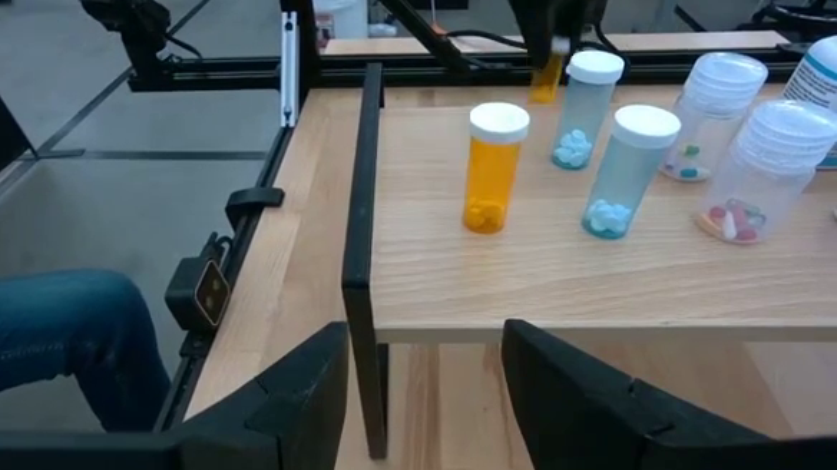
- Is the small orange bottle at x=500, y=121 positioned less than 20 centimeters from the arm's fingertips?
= yes
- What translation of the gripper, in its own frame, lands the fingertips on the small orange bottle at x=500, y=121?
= right by 4.2 centimeters; up by 4.1 centimeters; forward by 11.6 centimeters
